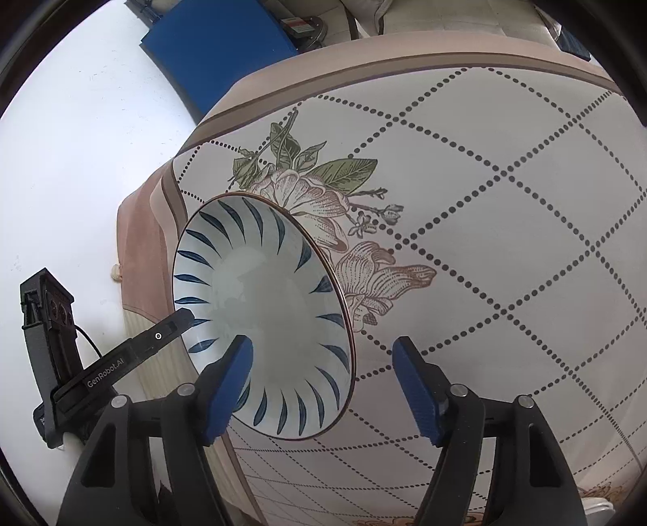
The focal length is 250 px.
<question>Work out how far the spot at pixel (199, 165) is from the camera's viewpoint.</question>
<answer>It's roughly 19.0 centimeters from the lens.</answer>
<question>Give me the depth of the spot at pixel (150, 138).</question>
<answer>Somewhere near 42.1 centimeters.</answer>
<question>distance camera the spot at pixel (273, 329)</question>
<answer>The spot at pixel (273, 329) sits about 17.7 centimeters away.</answer>
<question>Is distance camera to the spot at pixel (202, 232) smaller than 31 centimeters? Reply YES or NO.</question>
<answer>YES</answer>
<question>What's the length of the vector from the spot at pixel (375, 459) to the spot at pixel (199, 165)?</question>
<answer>Approximately 28.6 centimeters.</answer>
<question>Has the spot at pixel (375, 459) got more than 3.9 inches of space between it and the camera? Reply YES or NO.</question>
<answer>YES</answer>
